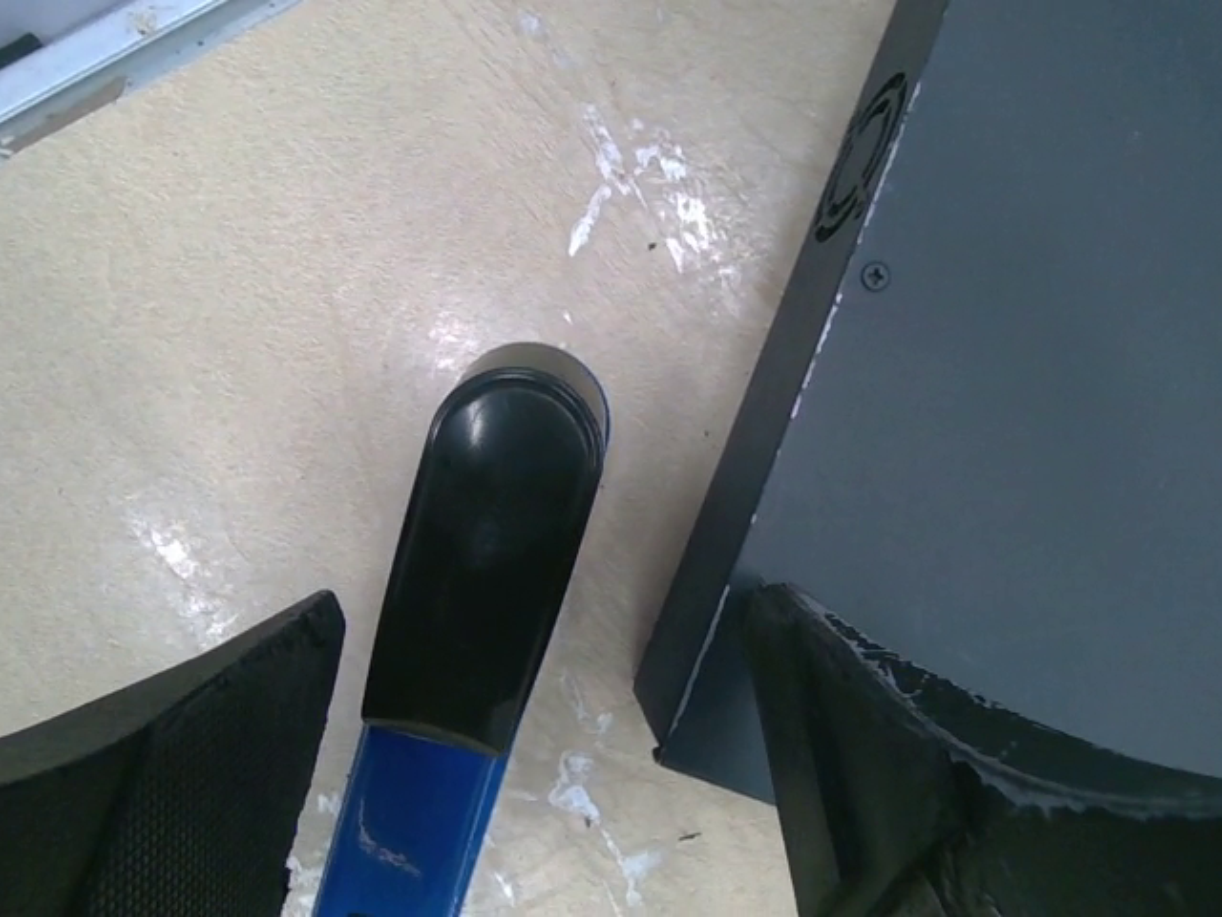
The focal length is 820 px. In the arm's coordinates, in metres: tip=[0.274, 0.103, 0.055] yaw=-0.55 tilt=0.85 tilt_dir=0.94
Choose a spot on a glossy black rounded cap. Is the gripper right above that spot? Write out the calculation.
Glossy black rounded cap: at (512, 463)
Where the gripper would land: (557, 605)
Error right in the picture: about -0.008 m
Error up in the picture: about 0.024 m
Picture right, in the arm's axes = (cos(yaw), sin(yaw)) = (cos(-0.55), sin(-0.55)) = (0.853, -0.523)
Picture up, in the arm's axes = (-sin(yaw), cos(yaw)) = (0.523, 0.853)
Move = error right * picture right + error up * picture up = -0.008 * (0.853, -0.523) + 0.024 * (0.523, 0.853) = (0.006, 0.025) m
New position = tip + move = (0.274, 0.103) + (0.006, 0.025) = (0.280, 0.128) m
Distance to move = sqrt(0.006^2 + 0.025^2) = 0.026 m
Lined up (within 0.02 m)? 0.026 >= 0.02, so no
